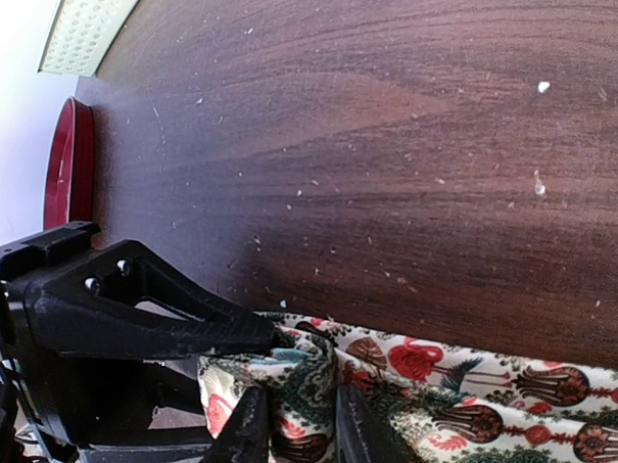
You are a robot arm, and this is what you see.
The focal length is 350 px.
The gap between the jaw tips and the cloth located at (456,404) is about 44 mm.
